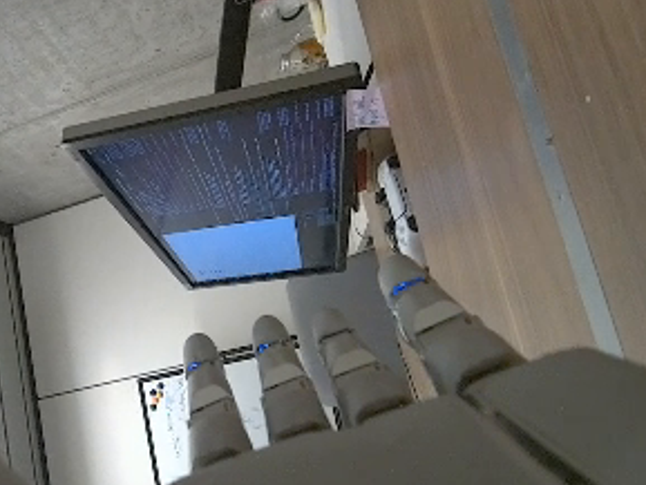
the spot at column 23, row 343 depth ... 215.1 centimeters.
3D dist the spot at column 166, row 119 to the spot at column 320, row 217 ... 38.3 centimeters.
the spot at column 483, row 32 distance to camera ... 33.1 centimeters.
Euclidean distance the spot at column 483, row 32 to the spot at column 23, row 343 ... 245.7 centimeters.
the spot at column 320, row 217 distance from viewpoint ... 92.6 centimeters.
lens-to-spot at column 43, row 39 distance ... 134.2 centimeters.
